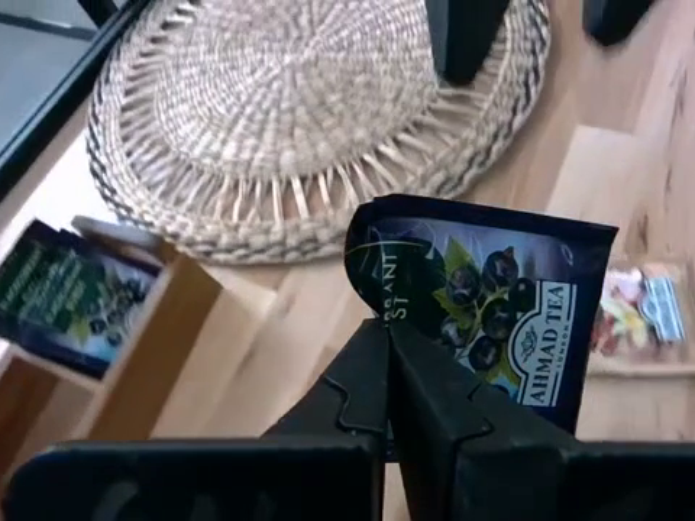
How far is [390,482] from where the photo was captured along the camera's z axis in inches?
9.02

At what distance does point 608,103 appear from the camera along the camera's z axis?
0.30 m

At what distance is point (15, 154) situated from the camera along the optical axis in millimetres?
396

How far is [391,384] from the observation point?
0.09 metres

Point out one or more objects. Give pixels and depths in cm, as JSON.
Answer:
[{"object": "dark navy tea sachet", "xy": [500, 311], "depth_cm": 11.4}, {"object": "beige sachet", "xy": [645, 311], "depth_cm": 23.0}]

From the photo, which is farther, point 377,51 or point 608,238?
point 377,51

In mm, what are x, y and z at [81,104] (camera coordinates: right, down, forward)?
(-242, -142, 428)

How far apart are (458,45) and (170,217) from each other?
261 millimetres

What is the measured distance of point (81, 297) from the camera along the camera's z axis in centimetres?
26.8

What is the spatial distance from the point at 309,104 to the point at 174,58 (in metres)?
0.16

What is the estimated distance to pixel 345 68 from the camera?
1.187 feet

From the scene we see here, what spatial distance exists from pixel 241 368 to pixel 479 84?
245 mm

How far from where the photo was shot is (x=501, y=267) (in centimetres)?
11.3

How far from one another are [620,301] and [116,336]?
273 millimetres

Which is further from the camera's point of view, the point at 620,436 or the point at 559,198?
the point at 559,198

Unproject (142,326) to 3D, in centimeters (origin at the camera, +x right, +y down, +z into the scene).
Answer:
(-10.8, 3.5, 24.7)

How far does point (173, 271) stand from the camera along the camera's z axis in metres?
0.26
